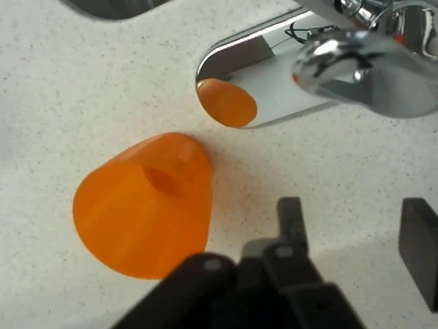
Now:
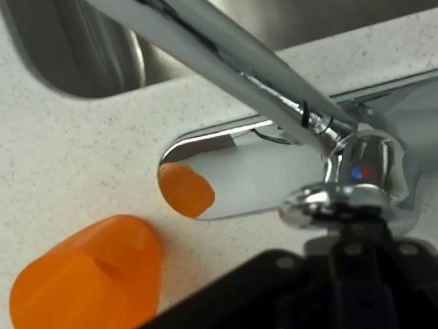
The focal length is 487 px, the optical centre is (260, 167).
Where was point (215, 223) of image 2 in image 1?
[258, 131]
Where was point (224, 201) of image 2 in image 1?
[266, 110]
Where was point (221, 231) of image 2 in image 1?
[265, 139]
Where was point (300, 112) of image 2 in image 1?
out of view
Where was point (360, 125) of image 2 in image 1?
[396, 1]
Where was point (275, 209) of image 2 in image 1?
[316, 109]
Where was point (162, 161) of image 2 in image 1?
[199, 75]
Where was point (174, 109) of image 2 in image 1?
[204, 18]
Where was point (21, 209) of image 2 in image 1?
[74, 138]
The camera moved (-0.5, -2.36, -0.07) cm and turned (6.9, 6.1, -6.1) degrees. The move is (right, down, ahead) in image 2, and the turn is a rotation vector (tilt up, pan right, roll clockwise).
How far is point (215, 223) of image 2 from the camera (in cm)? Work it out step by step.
Match in image 1: (258, 131)
Lens distortion: small
Corrected for the turn = (258, 131) rotated by (-6.9, -6.1, 6.1) degrees = (207, 187)
Parallax in y = 187 - 223 = -36 px
Pixels from centre = 187 - 167 = 20 px
Depth = (focal length * move down - pixels from centre * move ahead) / parallax = (487 * (-2.36) - 20 * (-0.07)) / (-36) = (-1149.32 - (-1.4)) / (-36) = -1147.92 / (-36) = 31.9 cm
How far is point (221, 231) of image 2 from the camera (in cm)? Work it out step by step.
Match in image 1: (265, 139)
Lens distortion: small
Corrected for the turn = (265, 139) rotated by (-6.9, -6.1, 6.1) degrees = (213, 196)
Parallax in y = 196 - 231 = -35 px
Pixels from centre = 196 - 167 = 29 px
Depth = (focal length * move down - pixels from centre * move ahead) / parallax = (487 * (-2.36) - 29 * (-0.07)) / (-35) = (-1149.32 - (-2.03)) / (-35) = -1147.29 / (-35) = 32.8 cm
